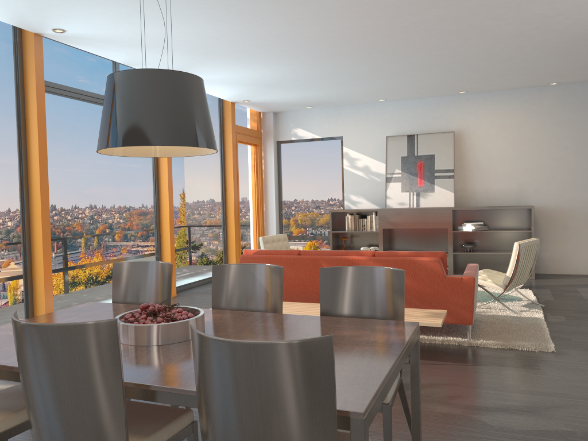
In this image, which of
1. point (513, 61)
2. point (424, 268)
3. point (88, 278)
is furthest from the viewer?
point (513, 61)

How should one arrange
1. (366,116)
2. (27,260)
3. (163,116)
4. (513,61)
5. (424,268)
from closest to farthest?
(163,116)
(424,268)
(27,260)
(513,61)
(366,116)

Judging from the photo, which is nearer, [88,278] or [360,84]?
[88,278]

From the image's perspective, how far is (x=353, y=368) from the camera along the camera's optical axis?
191cm

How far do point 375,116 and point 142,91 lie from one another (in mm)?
7804

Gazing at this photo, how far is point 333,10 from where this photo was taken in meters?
4.83

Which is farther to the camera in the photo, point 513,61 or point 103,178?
point 513,61

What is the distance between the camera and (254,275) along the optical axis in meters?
3.15

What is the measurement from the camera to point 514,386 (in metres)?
3.58

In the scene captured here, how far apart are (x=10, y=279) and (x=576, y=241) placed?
27.0 ft

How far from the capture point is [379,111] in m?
9.56

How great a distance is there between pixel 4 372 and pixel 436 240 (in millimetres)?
7451

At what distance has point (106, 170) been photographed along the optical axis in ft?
21.2

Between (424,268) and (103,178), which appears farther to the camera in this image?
(103,178)

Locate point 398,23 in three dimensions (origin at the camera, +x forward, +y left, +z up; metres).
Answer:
(5.24, -1.07, 1.98)

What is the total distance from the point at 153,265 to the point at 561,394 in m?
2.87

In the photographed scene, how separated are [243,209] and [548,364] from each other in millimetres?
6561

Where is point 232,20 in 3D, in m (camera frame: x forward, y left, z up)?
(5.03, 0.61, 1.93)

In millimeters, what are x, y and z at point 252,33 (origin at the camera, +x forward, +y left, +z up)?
(5438, 438, 1949)

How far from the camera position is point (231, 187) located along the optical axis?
30.0 feet

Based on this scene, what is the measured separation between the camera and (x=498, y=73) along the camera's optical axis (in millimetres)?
7532

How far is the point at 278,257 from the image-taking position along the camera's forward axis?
5.13 meters

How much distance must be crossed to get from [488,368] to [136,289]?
8.95 ft
